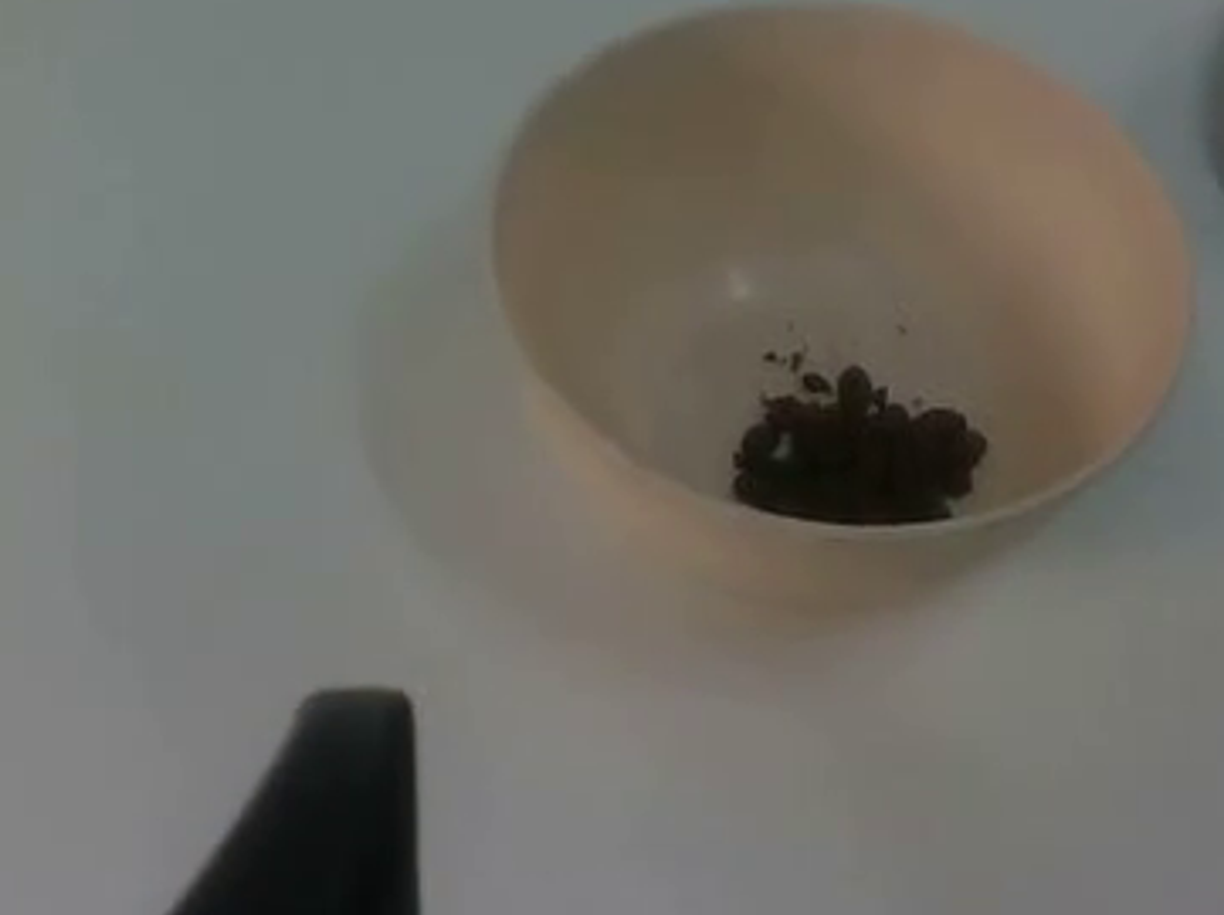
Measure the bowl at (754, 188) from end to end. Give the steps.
Actual size ≈ 13.9 cm
Edge pixels: (524, 356), (1171, 207)
Apparent size = √((1171 − 524)² + (356 − 207)²) = 664 px
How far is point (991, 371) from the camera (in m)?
0.481
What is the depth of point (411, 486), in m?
0.471
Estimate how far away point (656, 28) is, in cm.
46.8
